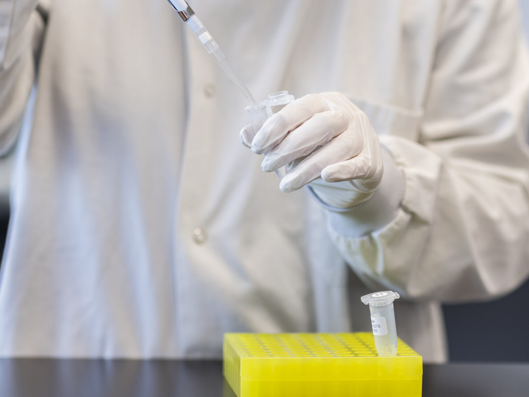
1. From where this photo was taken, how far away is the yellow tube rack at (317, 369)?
It's roughly 0.921 meters from the lens.
